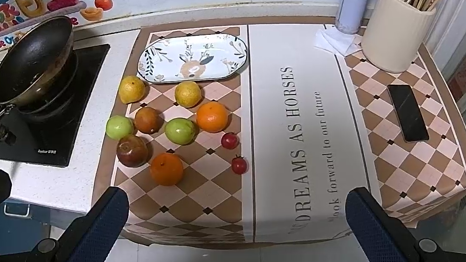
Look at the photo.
**Question:** Teleop here, how wide is the yellow fruit at (187, 92) so I can set the jaws?
**Answer:** 5.6cm

**Question:** The black wok and the dark phone: which of them is farther from the lens?
**Answer:** The black wok

